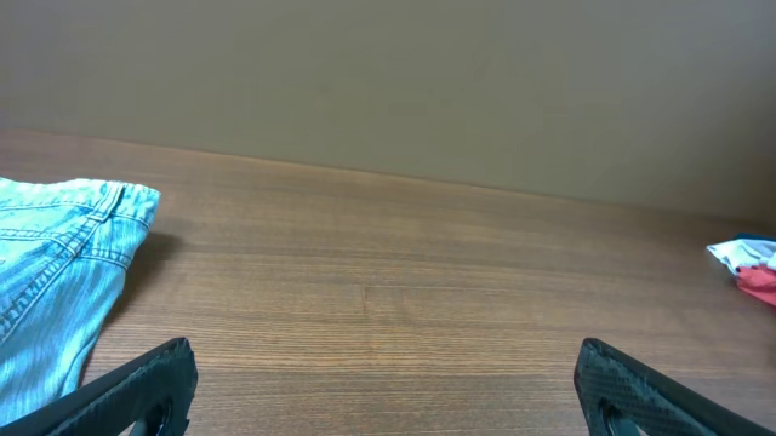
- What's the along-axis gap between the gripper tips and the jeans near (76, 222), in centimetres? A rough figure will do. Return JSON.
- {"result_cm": 20}
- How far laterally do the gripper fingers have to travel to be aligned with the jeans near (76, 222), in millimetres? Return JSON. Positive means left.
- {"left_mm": 240}
